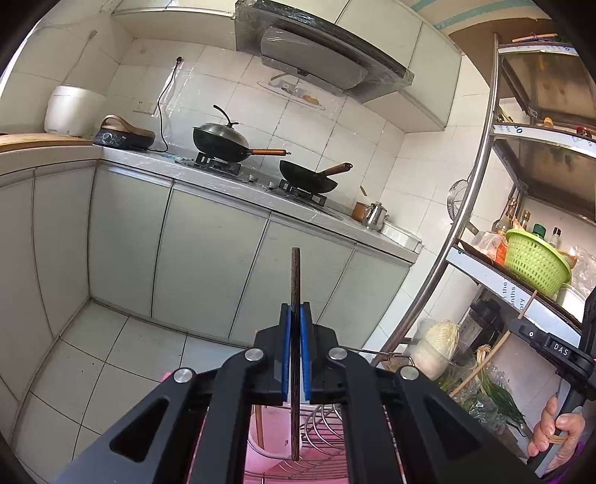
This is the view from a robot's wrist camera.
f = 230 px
Operator: Is point column 326, row 67 more remote from the camera than point column 278, row 366?
(A) No (B) Yes
Robot: B
Operator: I want the one farther from the camera, point column 243, row 148 or point column 139, row 267.
(A) point column 243, row 148 (B) point column 139, row 267
Robot: A
Operator: the depth at point column 201, row 154?
(A) 0.917 m (B) 0.453 m
Robot: A
Operator: Which has the larger depth value, point column 127, row 258 or point column 346, row 286?
(A) point column 346, row 286 (B) point column 127, row 258
Robot: A
